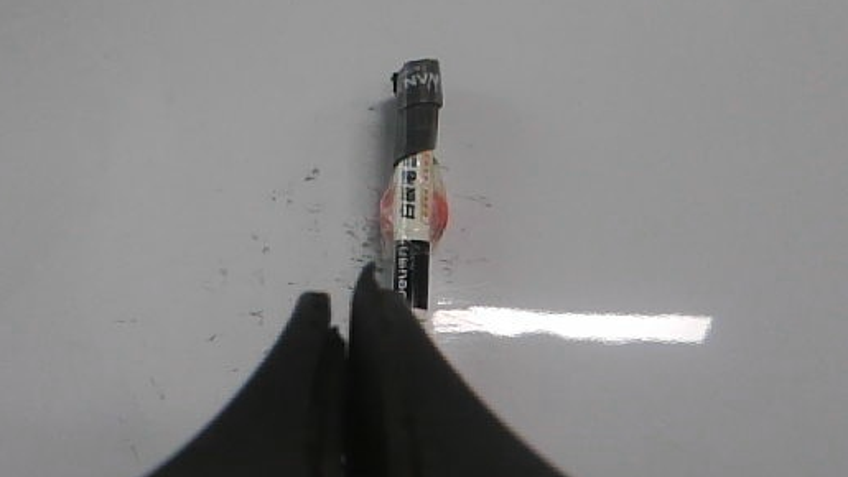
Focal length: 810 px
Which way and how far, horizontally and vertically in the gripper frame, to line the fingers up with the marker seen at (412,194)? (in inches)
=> Right: 1.1 inches, down: 2.2 inches.
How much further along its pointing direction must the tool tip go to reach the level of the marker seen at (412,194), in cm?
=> About 21.4 centimetres.
